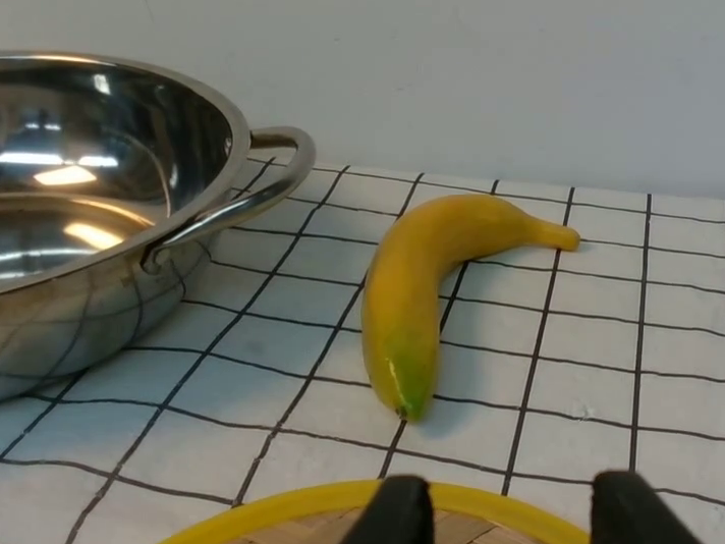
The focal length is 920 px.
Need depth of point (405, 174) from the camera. Around 21.3 inches.
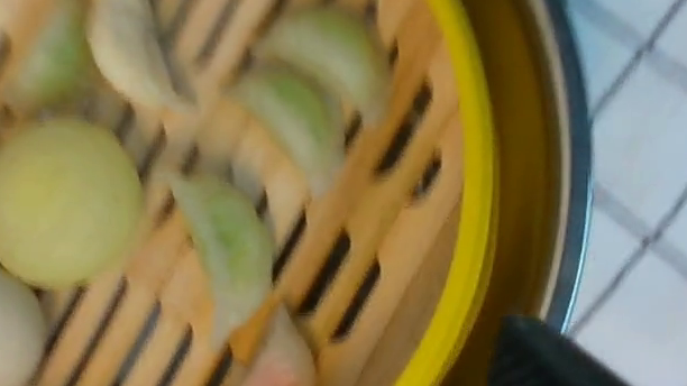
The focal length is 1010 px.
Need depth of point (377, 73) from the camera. Around 12.7 inches.
